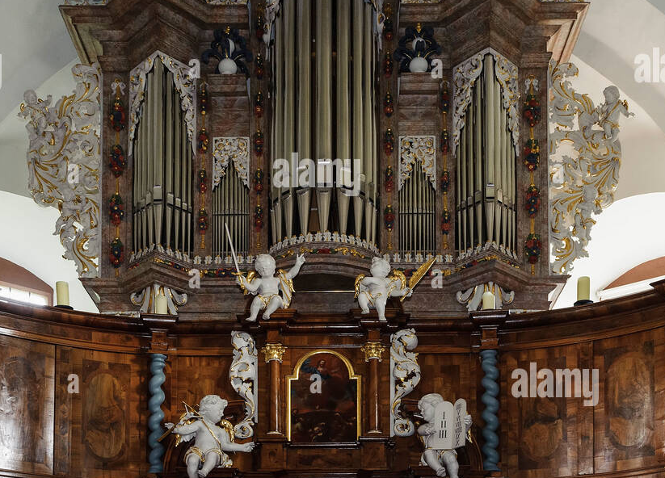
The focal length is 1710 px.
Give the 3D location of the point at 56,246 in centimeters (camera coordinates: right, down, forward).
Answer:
(-420, 12, 2600)

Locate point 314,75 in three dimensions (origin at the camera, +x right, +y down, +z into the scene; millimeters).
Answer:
(-196, -1800, 18817)

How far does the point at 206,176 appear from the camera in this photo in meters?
19.0

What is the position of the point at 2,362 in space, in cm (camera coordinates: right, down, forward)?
(-315, 117, 1632)

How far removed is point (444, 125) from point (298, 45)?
1.86 m

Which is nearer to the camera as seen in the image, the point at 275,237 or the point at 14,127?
the point at 275,237

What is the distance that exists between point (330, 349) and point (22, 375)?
3.02m

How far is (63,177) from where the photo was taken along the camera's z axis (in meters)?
19.2

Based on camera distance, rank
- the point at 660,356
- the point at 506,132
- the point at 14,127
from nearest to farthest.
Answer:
1. the point at 660,356
2. the point at 506,132
3. the point at 14,127

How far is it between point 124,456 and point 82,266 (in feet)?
8.75

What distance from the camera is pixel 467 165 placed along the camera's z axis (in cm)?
1875

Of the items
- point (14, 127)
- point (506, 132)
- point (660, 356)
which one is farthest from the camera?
point (14, 127)

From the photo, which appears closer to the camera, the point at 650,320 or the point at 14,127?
the point at 650,320

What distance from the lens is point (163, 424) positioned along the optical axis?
55.5 ft

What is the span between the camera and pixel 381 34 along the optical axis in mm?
19473

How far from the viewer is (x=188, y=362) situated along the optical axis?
56.7 feet

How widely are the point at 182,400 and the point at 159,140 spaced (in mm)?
3222

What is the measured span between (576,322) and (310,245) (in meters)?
2.89

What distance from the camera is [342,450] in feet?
54.6

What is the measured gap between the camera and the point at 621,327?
53.7 ft

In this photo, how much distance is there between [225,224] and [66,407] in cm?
301

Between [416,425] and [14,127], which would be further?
[14,127]

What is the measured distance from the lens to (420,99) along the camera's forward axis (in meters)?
19.3
